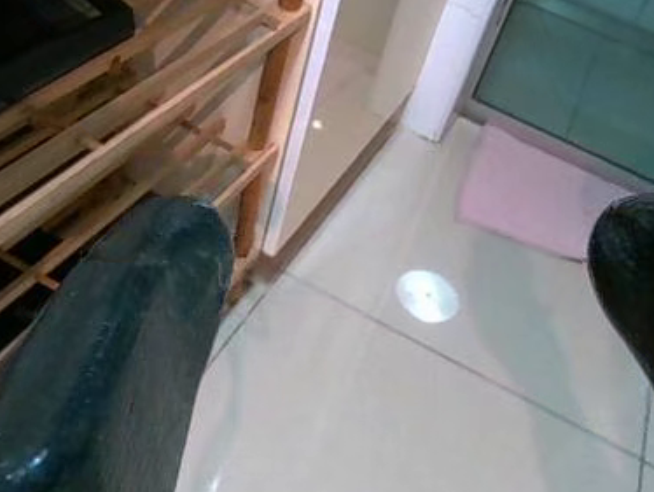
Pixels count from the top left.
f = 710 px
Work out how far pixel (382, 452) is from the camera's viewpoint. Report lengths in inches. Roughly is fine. 36
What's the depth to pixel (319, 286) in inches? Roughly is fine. 41
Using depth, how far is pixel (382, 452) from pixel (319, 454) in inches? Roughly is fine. 3
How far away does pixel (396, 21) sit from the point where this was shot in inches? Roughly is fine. 37
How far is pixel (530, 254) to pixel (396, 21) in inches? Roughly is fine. 19
